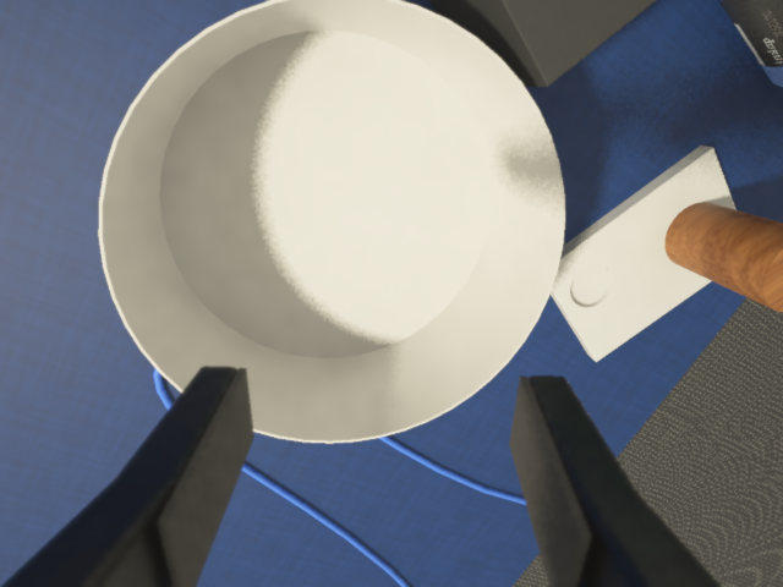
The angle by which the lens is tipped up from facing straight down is 25 degrees.
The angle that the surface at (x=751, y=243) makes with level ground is 90 degrees.
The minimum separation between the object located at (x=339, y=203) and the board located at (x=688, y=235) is 35 mm.
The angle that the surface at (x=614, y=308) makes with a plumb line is 90 degrees.
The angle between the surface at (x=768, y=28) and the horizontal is 73 degrees.
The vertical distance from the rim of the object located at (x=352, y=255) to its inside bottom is 65 mm.
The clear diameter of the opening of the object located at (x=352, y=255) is 168 mm.
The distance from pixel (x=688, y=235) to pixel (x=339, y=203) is 184 mm.
